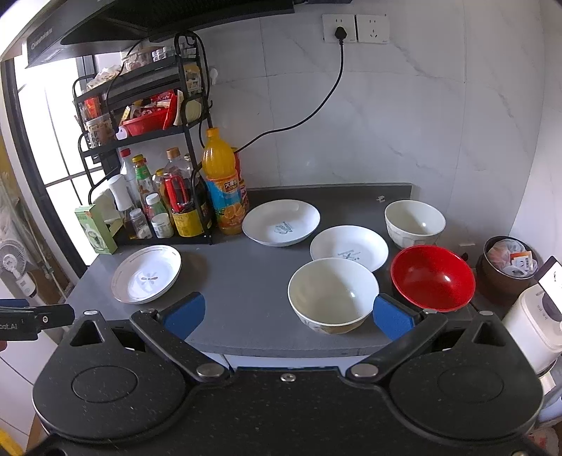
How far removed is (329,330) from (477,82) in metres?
0.833

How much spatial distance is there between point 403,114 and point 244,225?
57.1 cm

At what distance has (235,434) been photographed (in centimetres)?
3.7

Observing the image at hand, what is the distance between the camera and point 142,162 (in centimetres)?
66.5

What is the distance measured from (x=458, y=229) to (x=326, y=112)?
0.689 meters

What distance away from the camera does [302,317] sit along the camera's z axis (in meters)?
0.412

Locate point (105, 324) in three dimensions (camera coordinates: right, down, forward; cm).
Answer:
(-6.1, 3.1, 6.6)

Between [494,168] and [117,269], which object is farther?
[494,168]

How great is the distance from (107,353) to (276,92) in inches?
29.48

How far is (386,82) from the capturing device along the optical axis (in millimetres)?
611

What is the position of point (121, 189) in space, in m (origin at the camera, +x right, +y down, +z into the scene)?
(-0.515, -0.128, 0.674)

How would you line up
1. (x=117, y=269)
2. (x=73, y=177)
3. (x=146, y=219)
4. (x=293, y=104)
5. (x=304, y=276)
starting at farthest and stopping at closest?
1. (x=73, y=177)
2. (x=146, y=219)
3. (x=293, y=104)
4. (x=117, y=269)
5. (x=304, y=276)

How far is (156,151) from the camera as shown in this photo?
774 mm

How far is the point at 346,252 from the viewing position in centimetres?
62.9

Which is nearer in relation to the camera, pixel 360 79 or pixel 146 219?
pixel 360 79

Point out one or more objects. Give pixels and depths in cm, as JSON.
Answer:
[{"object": "cream bowl", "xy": [333, 295], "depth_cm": 50.7}]

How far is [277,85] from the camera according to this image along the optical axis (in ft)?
2.136

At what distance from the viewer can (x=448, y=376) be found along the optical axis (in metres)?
0.047
